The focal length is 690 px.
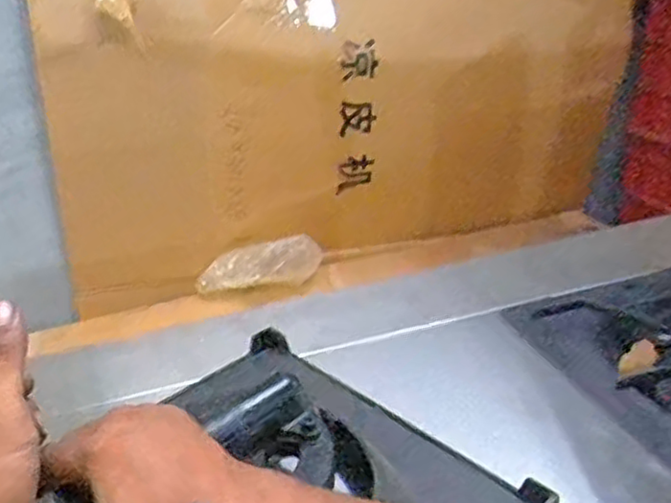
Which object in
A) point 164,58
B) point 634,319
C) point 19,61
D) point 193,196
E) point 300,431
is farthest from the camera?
point 193,196

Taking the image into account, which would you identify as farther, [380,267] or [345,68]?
[380,267]

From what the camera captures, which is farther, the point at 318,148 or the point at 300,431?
the point at 318,148

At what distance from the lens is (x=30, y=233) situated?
4.117ft

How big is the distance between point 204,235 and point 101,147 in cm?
27.7

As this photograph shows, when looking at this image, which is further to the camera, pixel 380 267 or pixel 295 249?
pixel 380 267

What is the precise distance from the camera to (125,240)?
140.0cm

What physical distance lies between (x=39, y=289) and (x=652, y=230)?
106.7 centimetres

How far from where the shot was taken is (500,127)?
53.10 inches

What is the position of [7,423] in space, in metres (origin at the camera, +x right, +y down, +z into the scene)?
(-0.144, 0.076, 0.286)

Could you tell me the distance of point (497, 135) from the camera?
1.375 metres

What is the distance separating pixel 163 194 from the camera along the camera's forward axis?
1373 millimetres

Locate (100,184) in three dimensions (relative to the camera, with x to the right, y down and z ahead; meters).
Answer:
(-0.472, -0.135, 1.335)

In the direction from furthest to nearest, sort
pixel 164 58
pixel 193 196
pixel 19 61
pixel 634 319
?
pixel 193 196 > pixel 164 58 > pixel 19 61 > pixel 634 319

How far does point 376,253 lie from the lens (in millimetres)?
1436

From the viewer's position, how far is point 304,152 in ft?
4.933

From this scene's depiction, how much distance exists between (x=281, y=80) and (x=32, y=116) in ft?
1.578

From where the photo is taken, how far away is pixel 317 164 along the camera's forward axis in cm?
152.4

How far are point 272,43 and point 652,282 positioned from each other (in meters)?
0.822

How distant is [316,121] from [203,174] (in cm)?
26.0

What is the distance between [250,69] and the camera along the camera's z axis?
1.360m

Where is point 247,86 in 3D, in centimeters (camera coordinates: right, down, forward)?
(-18.0, -33.4, 138.4)

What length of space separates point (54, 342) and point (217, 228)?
15.84 inches
